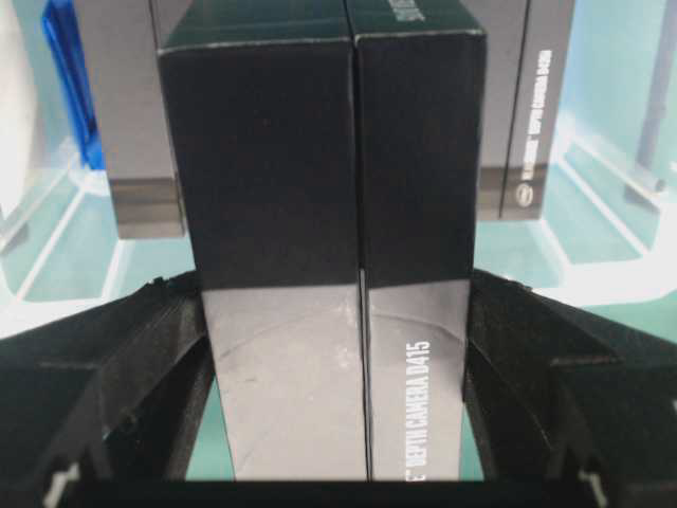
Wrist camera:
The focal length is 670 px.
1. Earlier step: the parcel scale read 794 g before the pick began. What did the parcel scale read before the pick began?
794 g
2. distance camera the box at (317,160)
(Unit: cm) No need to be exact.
~11 centimeters
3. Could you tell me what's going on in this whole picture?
A gripper with two black fingers is at a black and silver depth camera box in the foreground. Behind it, more packaging in grey and silver rests in a clear, pale-rimmed container, with something bright blue at the upper left. The surface underneath looks green.
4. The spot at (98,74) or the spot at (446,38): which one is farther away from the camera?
the spot at (98,74)
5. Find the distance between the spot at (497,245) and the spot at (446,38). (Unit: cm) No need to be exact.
~25 centimeters
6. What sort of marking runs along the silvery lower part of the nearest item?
White capital lettering runs lengthwise along it, including the words "DEPTH CAMERA D415".
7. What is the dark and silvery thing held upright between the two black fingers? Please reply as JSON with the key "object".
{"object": "a product box for a depth camera"}
